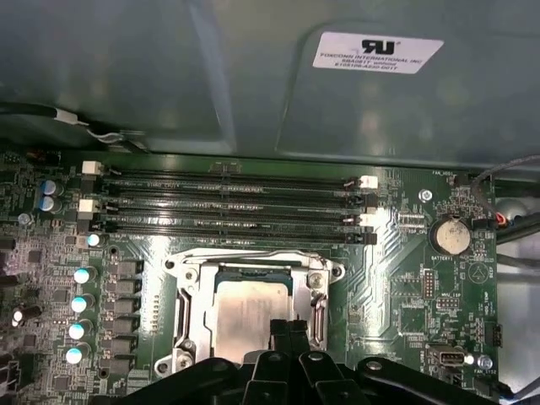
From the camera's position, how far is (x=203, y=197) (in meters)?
0.19

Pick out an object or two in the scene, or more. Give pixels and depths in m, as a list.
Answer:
- cpu cover (195, 298): 0.180 m
- coin battery (448, 237): 0.189 m

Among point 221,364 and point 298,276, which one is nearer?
point 221,364

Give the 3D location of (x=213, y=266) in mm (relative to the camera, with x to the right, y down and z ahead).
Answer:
(-30, 32, 182)

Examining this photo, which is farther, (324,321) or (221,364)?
(324,321)

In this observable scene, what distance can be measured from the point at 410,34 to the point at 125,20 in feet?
0.23

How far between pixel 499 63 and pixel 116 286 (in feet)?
0.61

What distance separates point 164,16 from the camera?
0.260 feet

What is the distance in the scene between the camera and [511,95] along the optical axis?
0.354 ft

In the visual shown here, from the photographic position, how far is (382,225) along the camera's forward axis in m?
0.19

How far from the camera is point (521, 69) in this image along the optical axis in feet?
0.30

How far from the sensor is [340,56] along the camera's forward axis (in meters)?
0.09

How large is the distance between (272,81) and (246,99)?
0.66 inches

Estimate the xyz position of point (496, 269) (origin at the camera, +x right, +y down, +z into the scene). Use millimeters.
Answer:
(135, 37, 195)

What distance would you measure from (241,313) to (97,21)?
0.470 ft

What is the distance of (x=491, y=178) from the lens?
0.20 m

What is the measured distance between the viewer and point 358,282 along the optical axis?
0.19 m

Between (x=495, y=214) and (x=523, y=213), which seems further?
(x=523, y=213)
